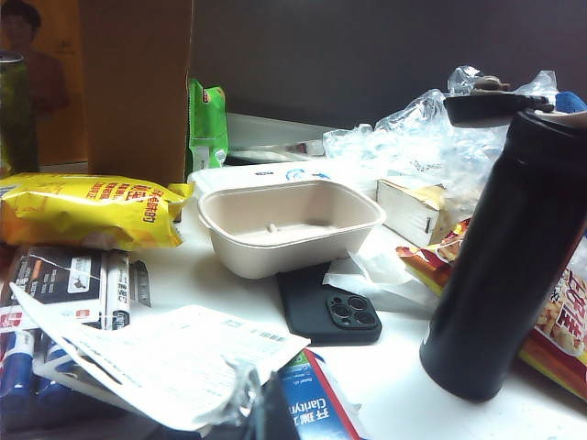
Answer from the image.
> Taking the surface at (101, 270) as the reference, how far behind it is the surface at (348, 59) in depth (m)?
The surface at (348, 59) sits 0.363 meters further back.
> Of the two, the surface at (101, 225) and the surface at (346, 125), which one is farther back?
The surface at (346, 125), by depth.
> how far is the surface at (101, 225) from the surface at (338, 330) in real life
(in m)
Around 0.204 meters.
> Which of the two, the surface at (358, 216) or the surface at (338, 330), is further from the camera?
the surface at (358, 216)
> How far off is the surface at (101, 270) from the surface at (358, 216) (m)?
About 0.260 meters apart.
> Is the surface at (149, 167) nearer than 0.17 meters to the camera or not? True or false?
false
